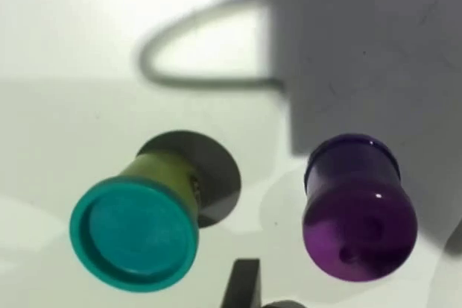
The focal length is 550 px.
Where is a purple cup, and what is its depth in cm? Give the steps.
Pixel: (358, 224)
Endpoints: (305, 208), (413, 208)
Size in pixels = 413 - 305 = 108 px
Real size ≈ 4.2 cm
Depth = focal length · real size / size in pixels = 550 · 4.2 / 108 = 21.4 cm
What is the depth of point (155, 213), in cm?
21.7
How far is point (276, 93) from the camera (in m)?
0.247
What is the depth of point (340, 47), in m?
0.237
